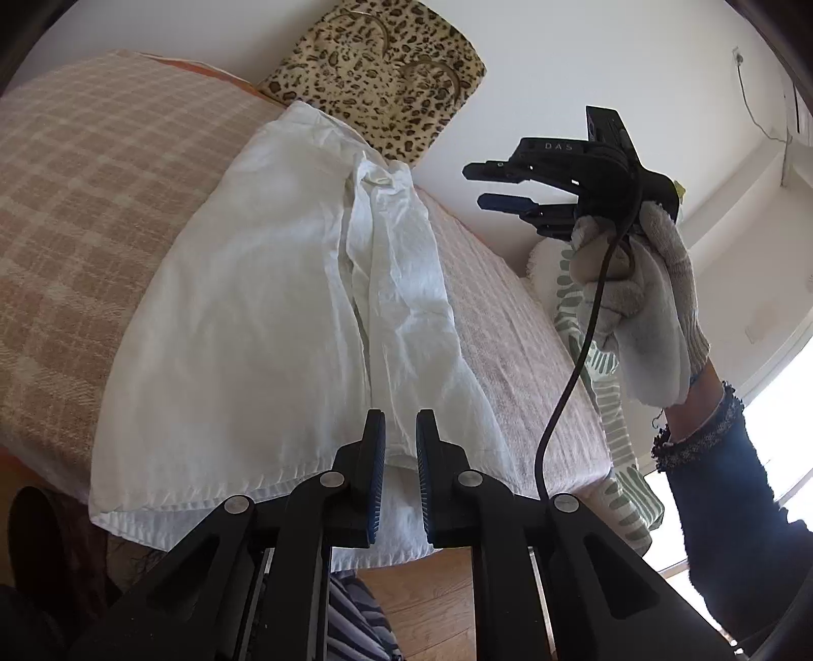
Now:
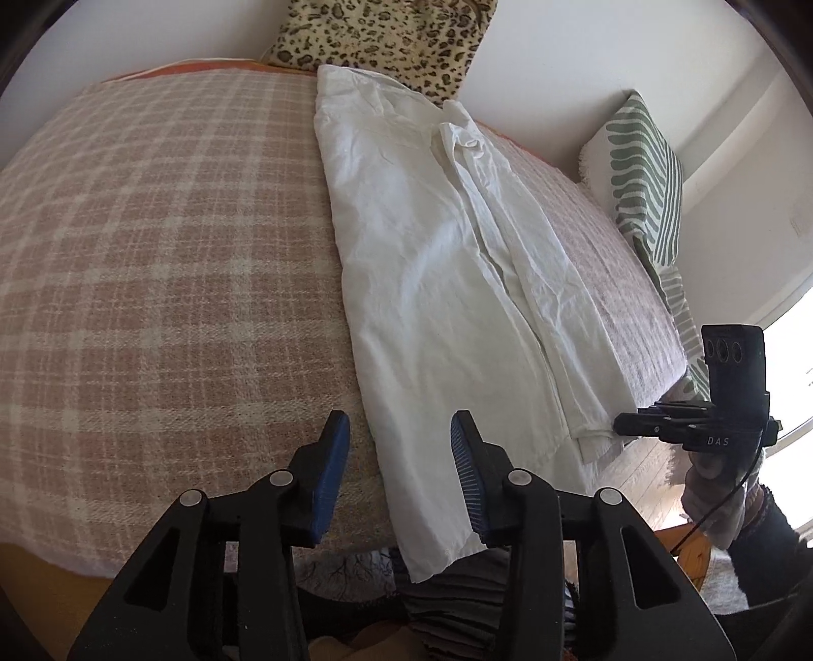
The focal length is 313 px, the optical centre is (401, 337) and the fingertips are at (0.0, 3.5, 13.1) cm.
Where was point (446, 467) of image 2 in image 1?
[182, 411]
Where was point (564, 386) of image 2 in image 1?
[381, 394]
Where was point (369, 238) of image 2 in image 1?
[223, 204]
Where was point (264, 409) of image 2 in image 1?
[67, 293]
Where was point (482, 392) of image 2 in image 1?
[264, 363]
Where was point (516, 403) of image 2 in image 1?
[302, 391]
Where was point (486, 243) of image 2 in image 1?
[347, 245]
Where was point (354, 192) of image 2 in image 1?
[239, 176]
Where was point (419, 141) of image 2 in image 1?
[339, 171]
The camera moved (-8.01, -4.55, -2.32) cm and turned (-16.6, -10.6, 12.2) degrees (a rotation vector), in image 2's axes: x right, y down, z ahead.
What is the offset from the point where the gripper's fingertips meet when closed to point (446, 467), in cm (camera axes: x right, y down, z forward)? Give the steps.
Match in image 1: (182, 411)
Lens distortion: too large to triangulate
Estimated depth ≈ 13.4 cm
Right of the camera ≈ 2.0 cm
Down from the camera ≈ 6.0 cm
Offset = (right, down, depth) - fingertips = (2.0, 6.0, 13.4) - (0.0, 3.5, 13.1) = (2.0, 2.5, 0.3) cm
Would closing now pinch that exact spot? no
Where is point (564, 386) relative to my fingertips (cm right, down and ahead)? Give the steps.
Match in image 1: (381, 394)
Lens distortion: too large to triangulate
Estimated depth ≈ 18.5 cm
Right of the camera ≈ 10.7 cm
Down from the camera ≈ 3.2 cm
Offset = (right, down, depth) - fingertips = (10.7, 3.2, 18.5) - (0.0, 3.5, 13.1) = (10.7, -0.3, 5.4) cm
Would closing now pinch that exact spot? no
